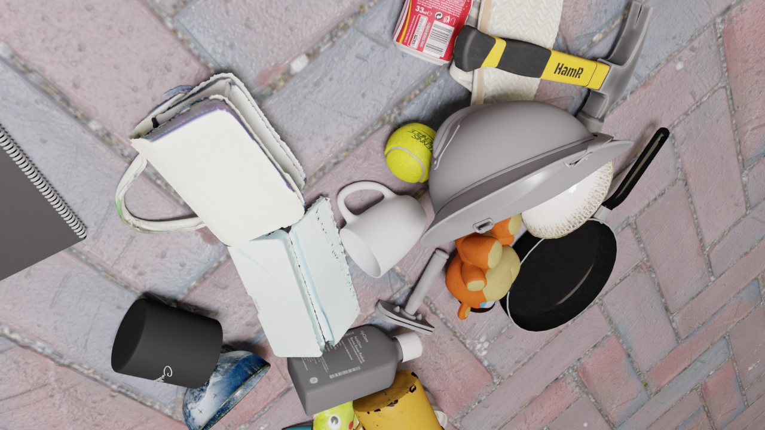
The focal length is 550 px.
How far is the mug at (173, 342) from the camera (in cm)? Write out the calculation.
Opposite edges: (117, 330), (218, 359)
Physical span ≈ 11.5 cm
Apparent span = sqrt((218 - 117)^2 + (359 - 330)^2) = 105 px
Depth = focal length * physical span / apparent span = 550 * 11.5 / 105 = 60.2 cm
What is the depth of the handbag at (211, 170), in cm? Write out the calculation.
Opposite edges: (118, 185), (305, 185)
Physical span ≈ 18.1 cm
Apparent span = 305 - 118 = 187 px
Depth = focal length * physical span / apparent span = 550 * 18.1 / 187 = 53.2 cm
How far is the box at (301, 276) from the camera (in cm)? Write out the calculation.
Opposite edges: (267, 235), (320, 355)
Physical span ≈ 15.7 cm
Apparent span = sqrt((320 - 267)^2 + (355 - 235)^2) = 131 px
Depth = focal length * physical span / apparent span = 550 * 15.7 / 131 = 65.9 cm
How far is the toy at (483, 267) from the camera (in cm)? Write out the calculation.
Opposite edges: (520, 214), (461, 319)
Physical span ≈ 15.8 cm
Apparent span = sqrt((520 - 461)^2 + (319 - 214)^2) = 120 px
Depth = focal length * physical span / apparent span = 550 * 15.8 / 120 = 72.4 cm
